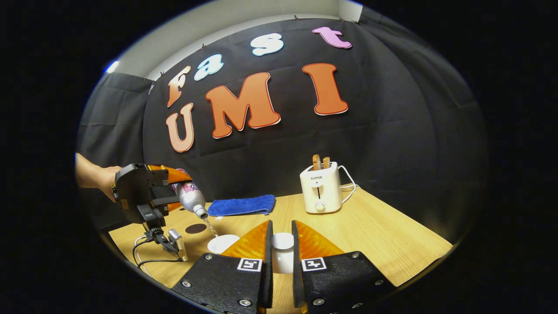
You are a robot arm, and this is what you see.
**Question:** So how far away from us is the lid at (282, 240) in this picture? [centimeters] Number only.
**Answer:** 10.6

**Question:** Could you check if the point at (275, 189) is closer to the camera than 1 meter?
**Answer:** yes

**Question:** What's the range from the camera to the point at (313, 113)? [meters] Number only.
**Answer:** 0.546

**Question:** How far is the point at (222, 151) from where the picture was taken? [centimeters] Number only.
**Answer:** 65.7

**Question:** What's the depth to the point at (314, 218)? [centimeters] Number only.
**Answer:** 38.3

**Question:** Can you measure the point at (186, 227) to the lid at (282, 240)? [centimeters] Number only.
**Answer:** 52.9

